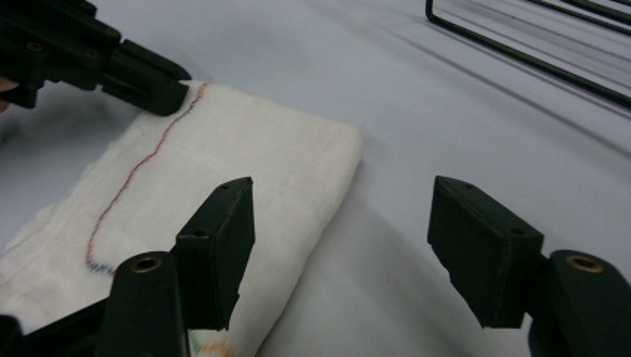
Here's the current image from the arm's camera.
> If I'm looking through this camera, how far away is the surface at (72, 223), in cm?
15.4 cm.
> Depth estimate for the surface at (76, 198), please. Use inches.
6.4 in.
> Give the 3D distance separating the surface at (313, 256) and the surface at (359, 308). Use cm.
2.9 cm.
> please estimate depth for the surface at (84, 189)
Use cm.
16.5 cm.
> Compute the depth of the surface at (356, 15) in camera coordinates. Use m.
0.231 m.
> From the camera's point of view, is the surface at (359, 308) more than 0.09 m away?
Yep.
